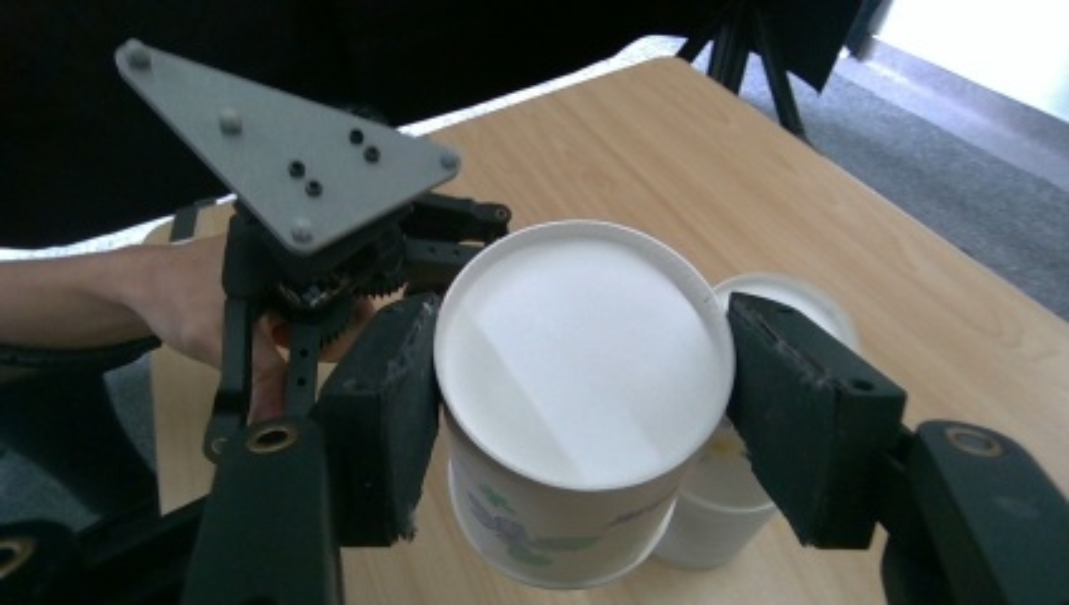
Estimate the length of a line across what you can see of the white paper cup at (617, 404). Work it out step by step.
Physical size ≈ 4.4 cm
Edge pixels: (447, 404), (724, 404)
Size in pixels = 724 - 447 = 277 px
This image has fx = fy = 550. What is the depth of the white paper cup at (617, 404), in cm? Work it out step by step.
Depth = focal length × physical size / size in pixels = 550 × 4.4 / 277 = 8.7 cm
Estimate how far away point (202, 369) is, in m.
0.405
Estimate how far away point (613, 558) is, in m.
0.109
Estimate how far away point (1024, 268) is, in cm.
117.2
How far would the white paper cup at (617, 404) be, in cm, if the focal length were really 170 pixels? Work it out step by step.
Depth = focal length × physical size / size in pixels = 170 × 4.4 / 277 = 2.7 cm
